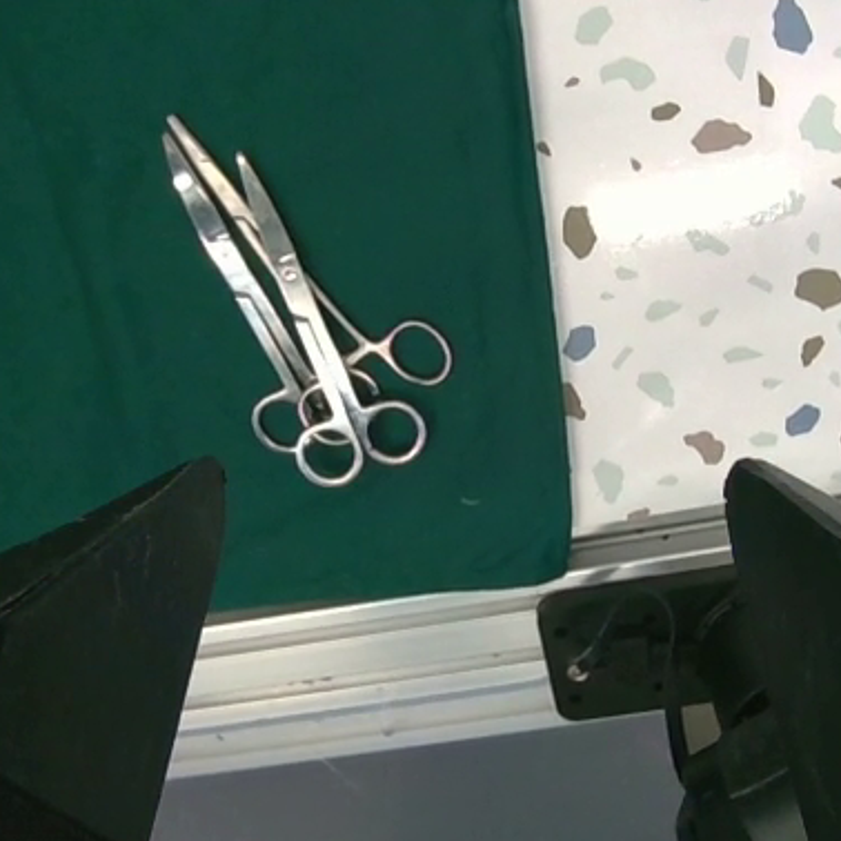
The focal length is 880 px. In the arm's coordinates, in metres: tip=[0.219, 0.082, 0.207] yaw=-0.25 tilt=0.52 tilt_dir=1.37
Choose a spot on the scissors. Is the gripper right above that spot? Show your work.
Scissors: at (363, 350)
Going straight down, the gripper lands at: (497, 244)
Error right in the image: about -0.053 m
Error up in the image: about -0.042 m
Image right, in the arm's axes = (cos(yaw), sin(yaw)) = (cos(-0.25), sin(-0.25)) = (0.969, -0.247)
Image up, in the arm's axes = (-sin(yaw), cos(yaw)) = (0.247, 0.969)
Move = error right * image right + error up * image up = -0.053 * (0.969, -0.247) + (-0.042) * (0.247, 0.969) = (-0.062, -0.028) m
Goal = tip + move = (0.219, 0.082) + (-0.062, -0.028) = (0.157, 0.054) m
Length of the move = sqrt((-0.062)^2 + (-0.028)^2) = 0.068 m
Lined up (within 0.02 m)? 0.068 >= 0.02, so no
